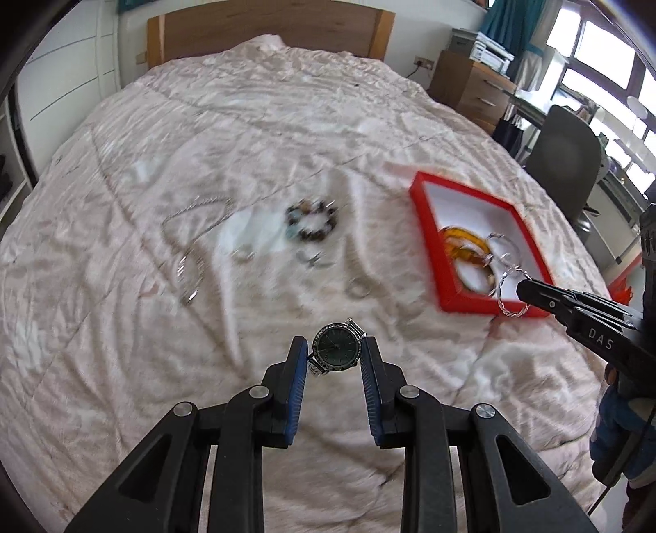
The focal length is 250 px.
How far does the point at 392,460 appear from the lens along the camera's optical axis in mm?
159

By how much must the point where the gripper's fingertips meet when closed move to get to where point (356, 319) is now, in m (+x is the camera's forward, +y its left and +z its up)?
(0.088, -0.021, -0.001)

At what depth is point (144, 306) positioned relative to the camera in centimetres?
18.1

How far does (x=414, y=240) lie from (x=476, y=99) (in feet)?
5.716

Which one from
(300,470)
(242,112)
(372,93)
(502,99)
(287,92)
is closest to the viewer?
(300,470)

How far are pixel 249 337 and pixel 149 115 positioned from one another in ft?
2.256

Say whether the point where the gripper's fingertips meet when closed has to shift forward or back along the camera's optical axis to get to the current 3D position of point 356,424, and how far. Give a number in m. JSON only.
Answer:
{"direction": "forward", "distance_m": 0.041}

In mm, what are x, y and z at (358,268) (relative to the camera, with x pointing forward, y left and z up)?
(243, -24, 10)

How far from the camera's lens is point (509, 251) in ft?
1.056

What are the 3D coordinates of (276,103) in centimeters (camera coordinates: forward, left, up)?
(50.2, 14.1, 43.2)

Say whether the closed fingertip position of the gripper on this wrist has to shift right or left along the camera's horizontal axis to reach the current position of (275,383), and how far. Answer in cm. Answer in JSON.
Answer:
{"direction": "left", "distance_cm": 2.1}

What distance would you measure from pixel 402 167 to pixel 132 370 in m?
0.439

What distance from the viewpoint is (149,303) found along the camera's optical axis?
7.26 inches

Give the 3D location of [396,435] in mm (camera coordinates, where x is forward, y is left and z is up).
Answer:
(65, -19, -48)

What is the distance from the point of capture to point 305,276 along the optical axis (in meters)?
0.231

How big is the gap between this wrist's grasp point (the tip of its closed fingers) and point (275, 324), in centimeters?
8.7

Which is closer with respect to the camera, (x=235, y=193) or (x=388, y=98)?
(x=235, y=193)

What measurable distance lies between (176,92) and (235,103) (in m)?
0.349

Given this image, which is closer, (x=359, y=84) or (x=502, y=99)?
(x=359, y=84)

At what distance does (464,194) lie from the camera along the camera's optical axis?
345mm

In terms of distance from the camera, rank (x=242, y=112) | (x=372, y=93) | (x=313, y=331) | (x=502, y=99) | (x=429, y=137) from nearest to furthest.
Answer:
1. (x=313, y=331)
2. (x=242, y=112)
3. (x=429, y=137)
4. (x=372, y=93)
5. (x=502, y=99)

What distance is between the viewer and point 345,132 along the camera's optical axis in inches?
16.81

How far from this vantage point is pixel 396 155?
0.412 metres

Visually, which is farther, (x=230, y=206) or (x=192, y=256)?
(x=230, y=206)

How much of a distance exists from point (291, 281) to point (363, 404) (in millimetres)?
123

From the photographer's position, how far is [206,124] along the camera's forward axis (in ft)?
1.278

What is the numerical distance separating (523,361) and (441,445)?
232 mm
